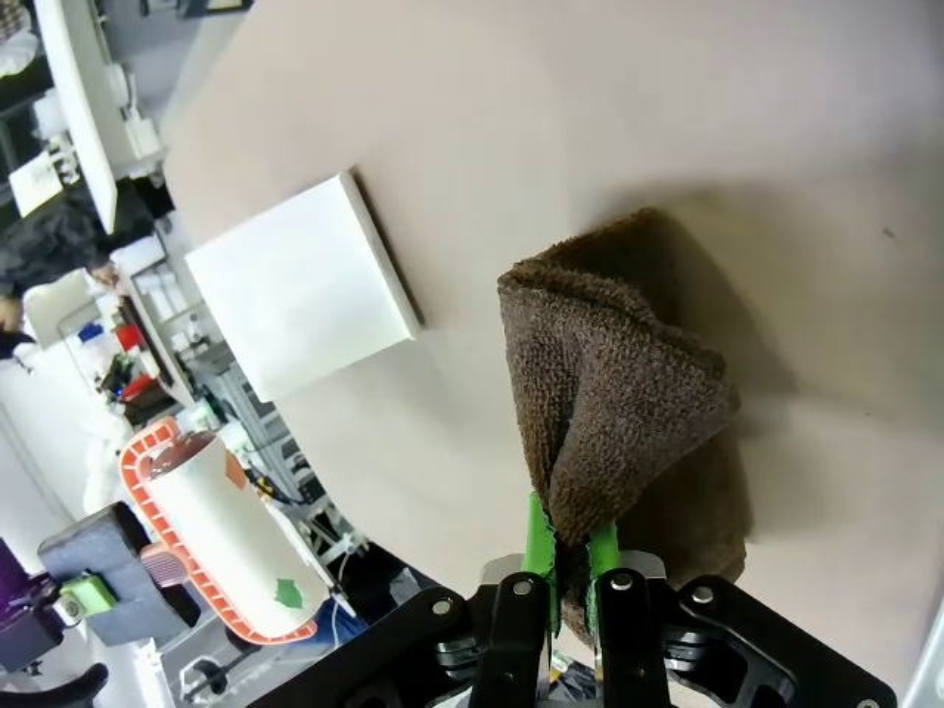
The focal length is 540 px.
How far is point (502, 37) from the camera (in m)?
0.175
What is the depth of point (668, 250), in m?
0.175
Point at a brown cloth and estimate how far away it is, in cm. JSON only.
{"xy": [624, 401], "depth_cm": 11.6}
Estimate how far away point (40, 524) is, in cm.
325.7
